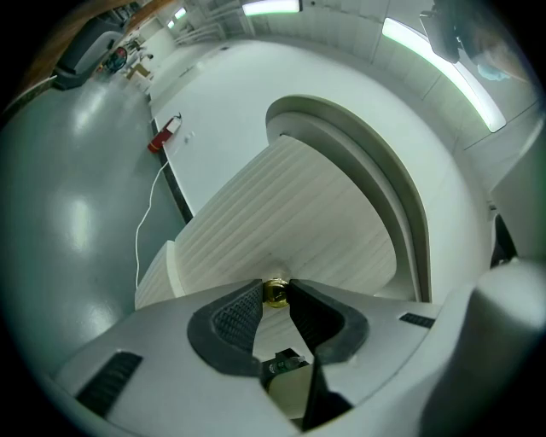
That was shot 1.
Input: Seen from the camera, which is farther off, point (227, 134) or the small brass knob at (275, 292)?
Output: Point (227, 134).
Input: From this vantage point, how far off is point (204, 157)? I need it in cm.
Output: Around 85.8 cm.
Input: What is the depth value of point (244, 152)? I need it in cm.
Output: Around 80.3 cm.
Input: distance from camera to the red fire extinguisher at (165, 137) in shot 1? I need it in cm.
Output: Around 90.0 cm.
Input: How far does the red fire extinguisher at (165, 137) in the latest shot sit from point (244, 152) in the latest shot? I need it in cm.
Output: Around 92.5 cm.
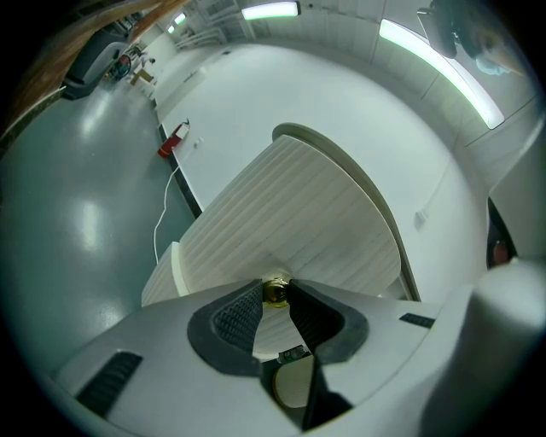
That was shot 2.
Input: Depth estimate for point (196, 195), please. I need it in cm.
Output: Around 96.4 cm.
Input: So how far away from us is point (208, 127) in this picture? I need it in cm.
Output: Around 101.0 cm.
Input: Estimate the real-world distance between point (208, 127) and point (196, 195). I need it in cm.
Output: Around 69.0 cm.
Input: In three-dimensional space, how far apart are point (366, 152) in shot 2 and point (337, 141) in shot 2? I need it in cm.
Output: Around 21.3 cm.
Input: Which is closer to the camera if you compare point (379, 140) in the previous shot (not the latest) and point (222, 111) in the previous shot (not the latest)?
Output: Point (379, 140) in the previous shot (not the latest).
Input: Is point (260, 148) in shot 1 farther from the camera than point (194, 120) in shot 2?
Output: Nope.
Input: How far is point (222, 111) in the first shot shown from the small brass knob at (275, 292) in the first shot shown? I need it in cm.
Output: Around 133.8 cm.
